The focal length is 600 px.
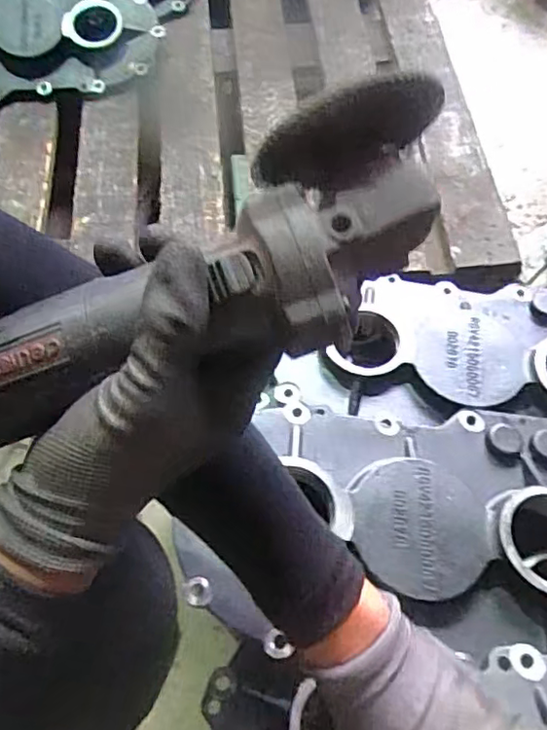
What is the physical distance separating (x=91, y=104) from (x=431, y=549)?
30.70 inches

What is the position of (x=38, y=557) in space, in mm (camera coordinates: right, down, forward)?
(-95, 77, 244)

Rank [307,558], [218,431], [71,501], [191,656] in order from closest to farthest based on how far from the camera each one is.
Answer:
1. [71,501]
2. [218,431]
3. [307,558]
4. [191,656]

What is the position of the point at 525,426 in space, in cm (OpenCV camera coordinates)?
(23.7, 5.7, 58.9)

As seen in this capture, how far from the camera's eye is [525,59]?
121.2 cm

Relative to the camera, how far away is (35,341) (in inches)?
10.21

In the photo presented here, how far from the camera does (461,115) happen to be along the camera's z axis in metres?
0.894

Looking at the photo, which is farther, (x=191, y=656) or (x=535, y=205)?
(x=535, y=205)

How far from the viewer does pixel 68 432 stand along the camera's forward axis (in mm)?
244

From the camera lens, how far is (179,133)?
871mm

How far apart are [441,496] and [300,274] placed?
34.6 centimetres

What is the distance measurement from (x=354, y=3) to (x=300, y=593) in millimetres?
1093

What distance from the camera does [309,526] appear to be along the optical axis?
1.235 feet

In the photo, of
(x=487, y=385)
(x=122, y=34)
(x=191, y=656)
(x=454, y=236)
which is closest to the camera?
(x=487, y=385)

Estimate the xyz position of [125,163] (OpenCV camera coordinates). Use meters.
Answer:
(-0.214, -0.291, 0.840)

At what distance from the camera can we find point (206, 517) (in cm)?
37.9

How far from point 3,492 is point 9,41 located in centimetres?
83.7

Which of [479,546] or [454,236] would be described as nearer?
[479,546]

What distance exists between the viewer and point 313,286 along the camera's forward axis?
0.810 ft

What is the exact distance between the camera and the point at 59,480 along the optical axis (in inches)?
9.71

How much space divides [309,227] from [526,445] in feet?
1.355

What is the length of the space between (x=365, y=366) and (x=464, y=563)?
20.4cm

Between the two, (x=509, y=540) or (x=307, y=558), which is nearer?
(x=307, y=558)
